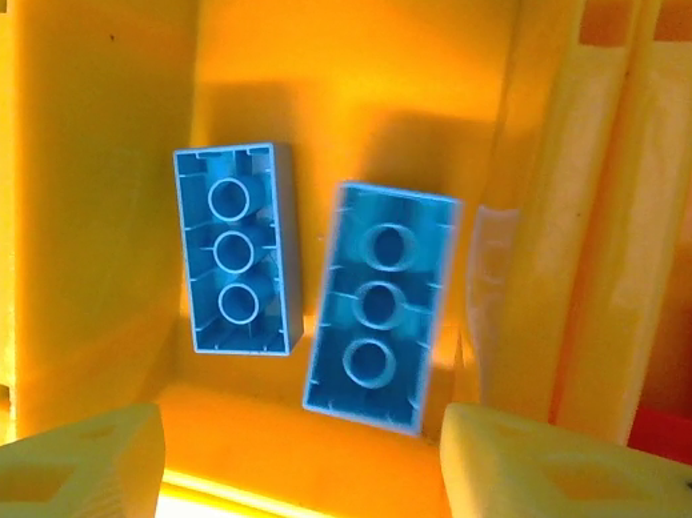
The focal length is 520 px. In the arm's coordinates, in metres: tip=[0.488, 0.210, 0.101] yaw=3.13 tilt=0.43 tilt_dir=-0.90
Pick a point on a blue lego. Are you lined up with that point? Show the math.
Blue lego: pixel (394, 236)
Going straight down, the gripper lands at: (355, 332)
Gap right in the picture ≈ 0.010 m
Gap up in the picture ≈ 0.027 m
Picture right, in the arm's axes = (cos(yaw), sin(yaw)) = (cos(3.13), sin(3.13)) = (-1.000, 0.012)
Picture up, in the arm's axes = (-sin(yaw), cos(yaw)) = (-0.012, -1.000)
Move = gap right · picture right + gap up · picture up = 0.010 · (-1.000, 0.012) + 0.027 · (-0.012, -1.000) = (-0.010, -0.027) m
Target = tip + move = (0.488, 0.210) + (-0.010, -0.027) = (0.478, 0.183) m
Distance to move = √((-0.010)² + (-0.027)²) = 0.029 m
Lined up (within 0.02 m)? 0.029 ≥ 0.02, so no
